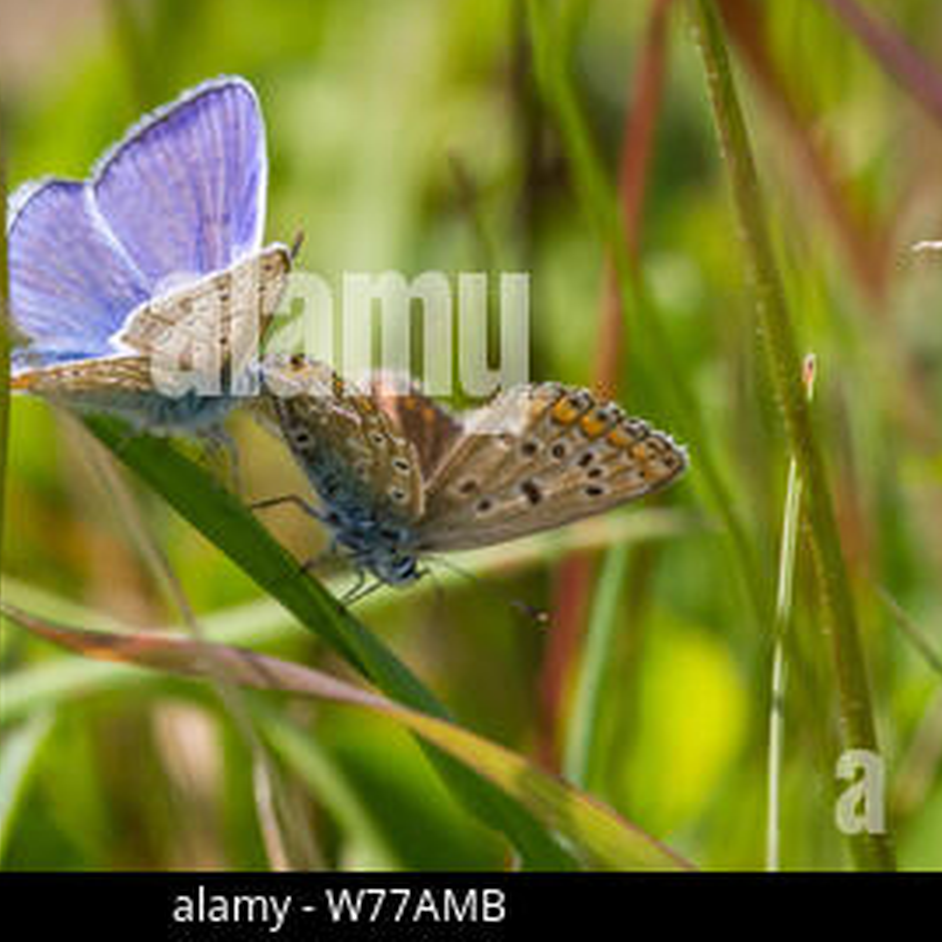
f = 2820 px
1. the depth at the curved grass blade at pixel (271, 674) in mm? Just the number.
127
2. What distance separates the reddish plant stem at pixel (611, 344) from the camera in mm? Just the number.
177
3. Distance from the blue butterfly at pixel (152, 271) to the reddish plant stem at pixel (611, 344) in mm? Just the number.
41
